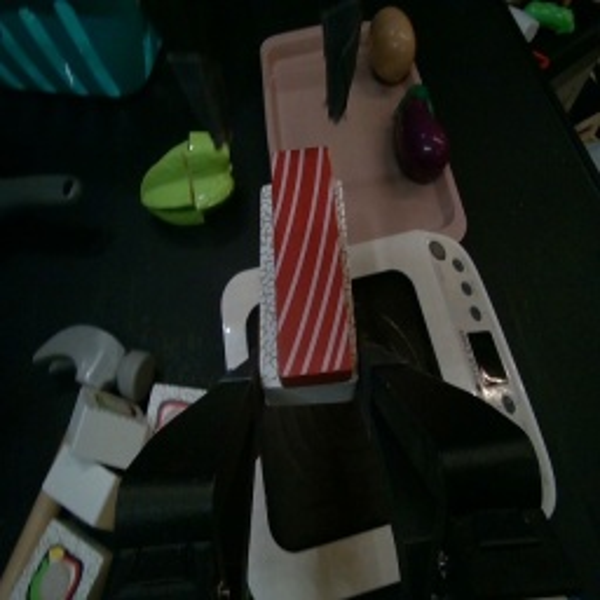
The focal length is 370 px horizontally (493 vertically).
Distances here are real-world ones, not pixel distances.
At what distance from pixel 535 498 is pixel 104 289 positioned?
28.7 cm

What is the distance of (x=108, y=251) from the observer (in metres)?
0.290

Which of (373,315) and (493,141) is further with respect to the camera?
(493,141)

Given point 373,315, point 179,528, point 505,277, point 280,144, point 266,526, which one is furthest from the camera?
point 280,144

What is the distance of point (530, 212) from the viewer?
0.974 feet

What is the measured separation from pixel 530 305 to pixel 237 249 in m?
0.222

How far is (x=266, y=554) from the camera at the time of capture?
7.26 inches

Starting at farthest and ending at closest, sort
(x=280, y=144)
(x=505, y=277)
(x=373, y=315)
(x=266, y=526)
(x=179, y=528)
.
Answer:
(x=280, y=144) → (x=505, y=277) → (x=373, y=315) → (x=266, y=526) → (x=179, y=528)

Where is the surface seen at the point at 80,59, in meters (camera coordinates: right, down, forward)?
(-0.189, -0.157, 0.313)

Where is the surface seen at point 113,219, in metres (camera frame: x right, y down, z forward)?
(-0.155, -0.052, 0.302)

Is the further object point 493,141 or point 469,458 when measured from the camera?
point 493,141

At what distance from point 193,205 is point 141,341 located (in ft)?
0.274

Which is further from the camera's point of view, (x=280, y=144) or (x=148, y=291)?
(x=280, y=144)

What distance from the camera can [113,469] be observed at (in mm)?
203

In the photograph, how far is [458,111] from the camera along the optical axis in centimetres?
33.9

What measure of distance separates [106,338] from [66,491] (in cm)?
7.2

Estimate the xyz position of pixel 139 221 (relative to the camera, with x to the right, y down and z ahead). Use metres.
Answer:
(-0.133, -0.051, 0.301)

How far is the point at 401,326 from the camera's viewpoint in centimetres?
23.0

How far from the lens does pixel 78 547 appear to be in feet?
0.641

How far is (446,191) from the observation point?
0.975 feet

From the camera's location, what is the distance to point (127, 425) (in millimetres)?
203

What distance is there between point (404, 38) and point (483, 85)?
88 millimetres

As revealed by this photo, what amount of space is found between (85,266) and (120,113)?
0.128 metres
